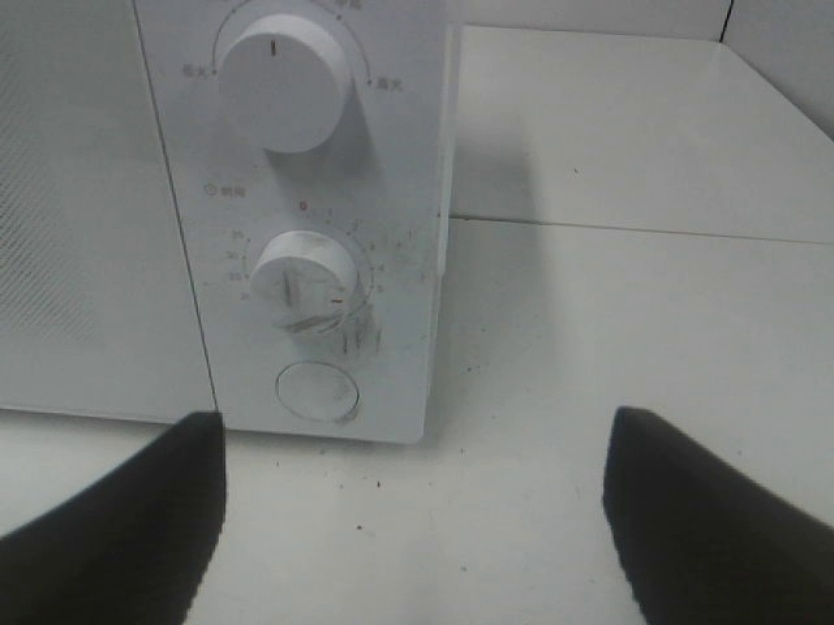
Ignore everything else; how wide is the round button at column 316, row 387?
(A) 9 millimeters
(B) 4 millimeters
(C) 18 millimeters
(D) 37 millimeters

(D)

